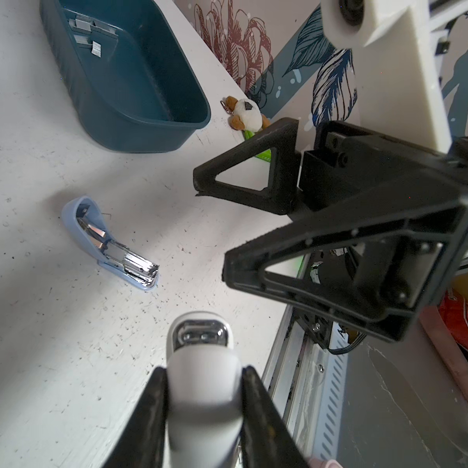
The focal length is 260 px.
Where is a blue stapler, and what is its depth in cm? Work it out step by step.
Location: (109, 246)
Endpoints: (66, 203), (151, 288)
Span in pixels = sqrt((151 - 66)^2 + (288 - 203)^2) = 120 px
Actual span: about 10.8 cm
Depth = focal length * actual span / span in pixels = 260 * 10.8 / 120 = 23.4 cm
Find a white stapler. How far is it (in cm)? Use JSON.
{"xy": [201, 389], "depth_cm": 7.7}
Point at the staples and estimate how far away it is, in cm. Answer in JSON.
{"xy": [90, 30], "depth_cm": 36.7}
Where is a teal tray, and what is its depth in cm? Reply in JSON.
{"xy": [105, 114], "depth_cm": 26.0}
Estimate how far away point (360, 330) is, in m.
0.11
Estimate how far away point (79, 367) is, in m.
0.20
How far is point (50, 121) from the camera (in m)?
0.28
